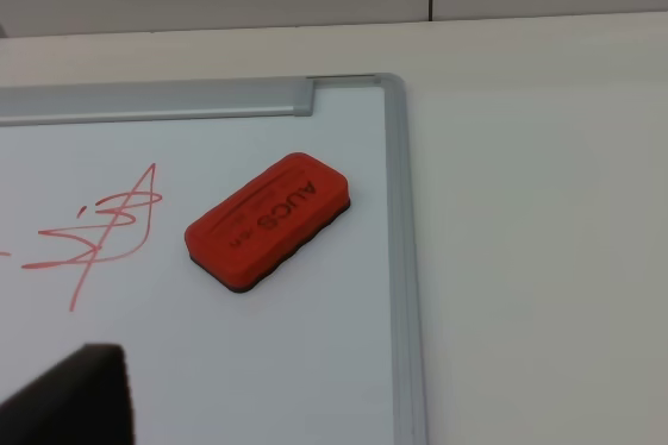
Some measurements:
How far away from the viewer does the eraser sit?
approximately 44.4 cm
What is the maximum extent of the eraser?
approximately 10.5 cm
